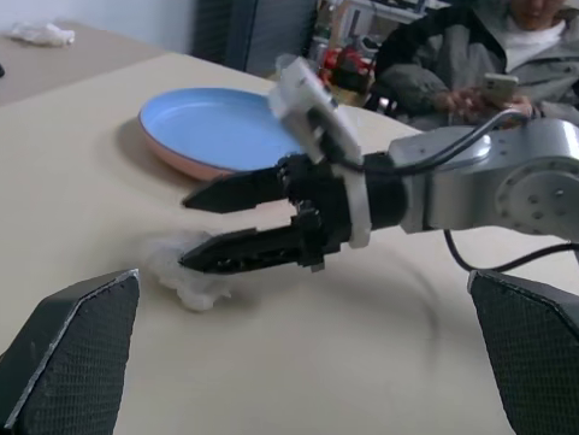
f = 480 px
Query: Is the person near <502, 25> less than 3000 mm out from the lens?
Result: yep
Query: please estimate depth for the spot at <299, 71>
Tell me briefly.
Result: Its depth is about 258 mm.
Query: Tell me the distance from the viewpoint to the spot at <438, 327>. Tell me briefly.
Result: About 332 mm.
